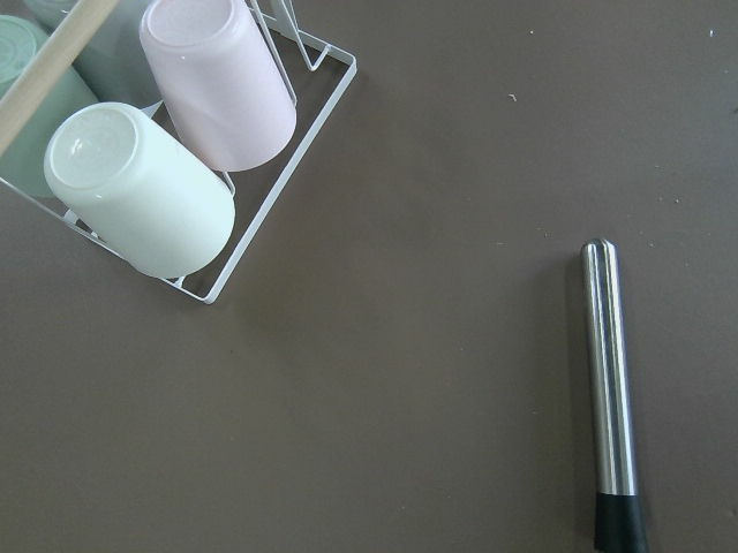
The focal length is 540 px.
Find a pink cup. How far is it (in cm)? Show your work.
Position in the image: (216, 74)
Opposite edges: (165, 101), (271, 55)
Apparent size = √((271 - 165)² + (101 - 55)²) = 116 px
Real size ≈ 6.3 cm
Depth = focal length × real size / apparent size = 540 × 6.3 / 116 = 29.3 cm
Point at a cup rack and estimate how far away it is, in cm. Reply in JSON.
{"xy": [334, 62], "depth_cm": 44.4}
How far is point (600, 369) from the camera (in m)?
0.362
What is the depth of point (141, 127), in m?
0.256
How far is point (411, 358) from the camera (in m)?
0.385
